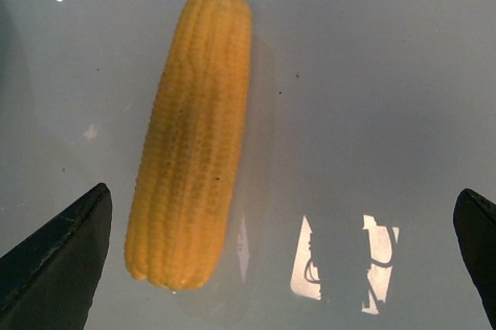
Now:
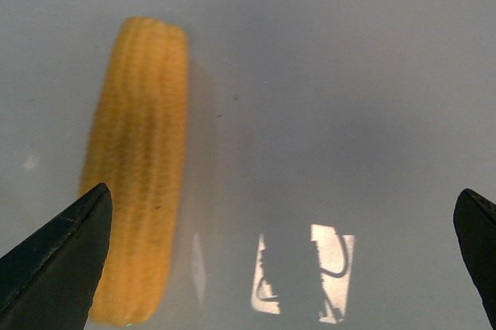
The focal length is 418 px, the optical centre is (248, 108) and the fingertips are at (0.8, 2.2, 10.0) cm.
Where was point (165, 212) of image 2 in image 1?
[223, 184]
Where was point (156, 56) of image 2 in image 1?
[221, 29]
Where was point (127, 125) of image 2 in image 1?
[190, 96]
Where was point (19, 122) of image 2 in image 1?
[86, 90]
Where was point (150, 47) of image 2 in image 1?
[215, 20]
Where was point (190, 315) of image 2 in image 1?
[234, 290]
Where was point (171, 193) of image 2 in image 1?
[230, 166]
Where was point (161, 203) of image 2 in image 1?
[220, 174]
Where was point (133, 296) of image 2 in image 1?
[190, 262]
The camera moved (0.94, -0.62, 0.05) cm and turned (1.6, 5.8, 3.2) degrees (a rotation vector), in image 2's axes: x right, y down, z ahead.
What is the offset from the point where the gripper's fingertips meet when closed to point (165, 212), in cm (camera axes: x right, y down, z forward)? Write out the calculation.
Match in image 1: (223, 184)
Lens distortion: small
Without the rotation = (223, 184) rotated by (-1.6, -5.8, -3.2) degrees = (185, 200)
Disparity in x = 185 - 165 = 20 px
Pixels from centre = 185 - 248 = -63 px
Depth = (focal length × move right - pixels from centre × move ahead) / disparity = (418 × 0.94 - (-63) × 0.05) / 20 = (392.92 - (-3.15)) / 20 = 396.07 / 20 = 19.8 cm
Right of the camera = (x - centre x) × depth / focal length = (165 - 248) × 19.8 / 418 = -3.9 cm
Down from the camera = (y - centre y) × depth / focal length = (212 - 108) × 19.8 / 418 = 4.9 cm
Offset = (right, down, depth) - fingertips = (-3.9, 4.9, 19.8) - (0.8, 2.2, 10.0) = (-4.7, 2.7, 9.8) cm
Between the fingers? no
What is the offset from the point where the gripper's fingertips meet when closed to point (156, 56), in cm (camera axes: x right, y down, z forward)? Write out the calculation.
Match in image 1: (221, 29)
Lens distortion: small
Without the rotation = (221, 29) rotated by (-1.6, -5.8, -3.2) degrees = (174, 43)
Disparity in x = 174 - 156 = 18 px
Pixels from centre = 174 - 248 = -74 px
Depth = (focal length × move right - pixels from centre × move ahead) / disparity = (418 × 0.94 - (-74) × 0.05) / 18 = (392.92 - (-3.7)) / 18 = 396.62 / 18 = 22.0 cm
Right of the camera = (x - centre x) × depth / focal length = (156 - 248) × 22.0 / 418 = -4.8 cm
Down from the camera = (y - centre y) × depth / focal length = (56 - 108) × 22.0 / 418 = -2.7 cm
Offset = (right, down, depth) - fingertips = (-4.8, -2.7, 22.0) - (0.8, 2.2, 10.0) = (-5.6, -4.9, 12.0) cm
Between the fingers? no
